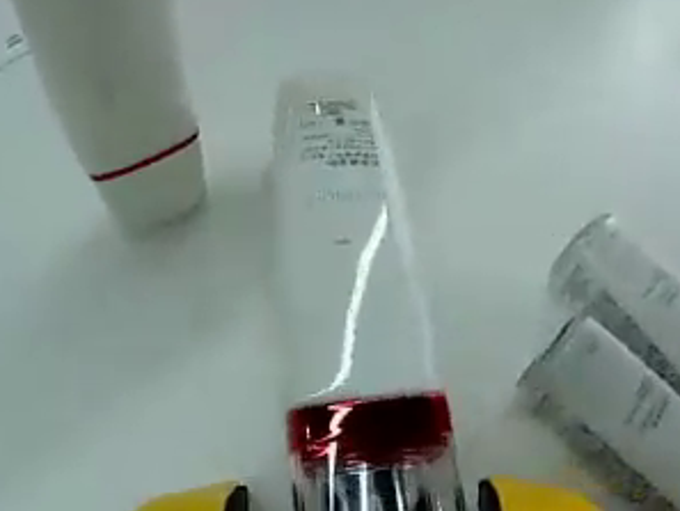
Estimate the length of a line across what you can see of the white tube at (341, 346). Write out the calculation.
Real size ≈ 3.4 cm
Endpoints: (285, 355), (428, 333)
Size in pixels = √((428 - 285)² + (355 - 333)²) = 145 px
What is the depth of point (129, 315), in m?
0.15
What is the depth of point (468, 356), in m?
0.15
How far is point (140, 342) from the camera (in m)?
0.14
